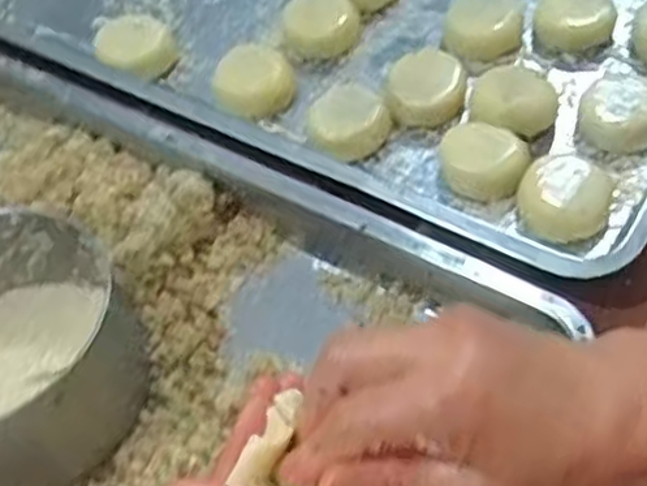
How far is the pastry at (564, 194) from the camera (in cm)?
52.6
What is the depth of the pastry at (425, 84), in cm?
58.8
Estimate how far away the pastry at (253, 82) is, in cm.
60.1
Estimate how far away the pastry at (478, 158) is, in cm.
54.1
